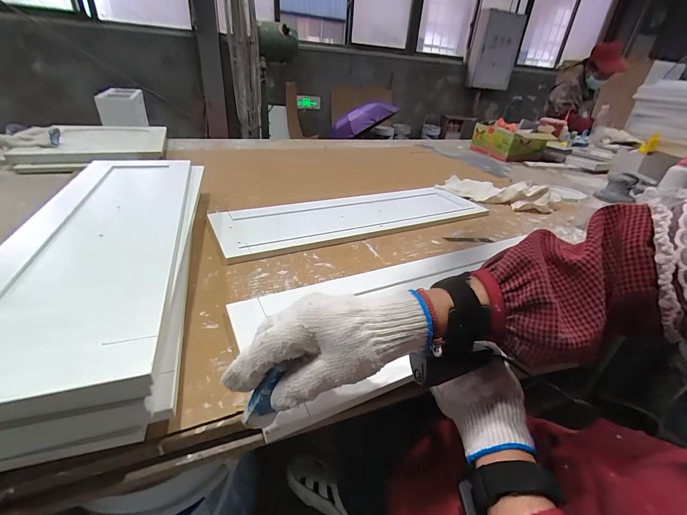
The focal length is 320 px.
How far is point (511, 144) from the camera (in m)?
1.328
